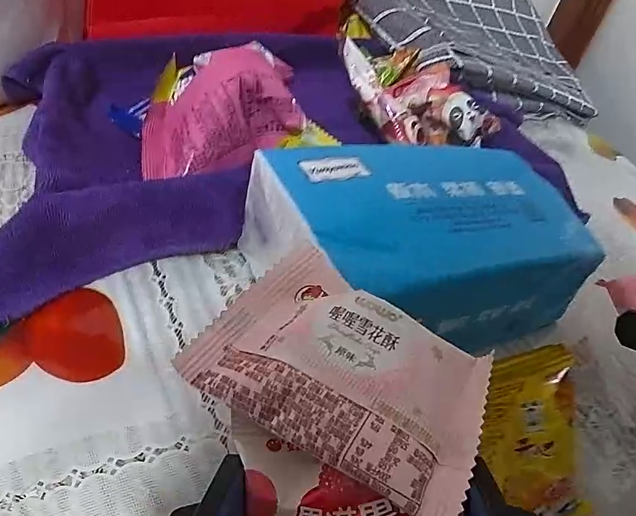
| distance between the point at (340,481) and the point at (118,304) (centimeters) | 13 |
| the point at (443,38) depth value (centimeters) | 39 |
| closer: the point at (251,117) or the point at (340,481) | point at (340,481) |
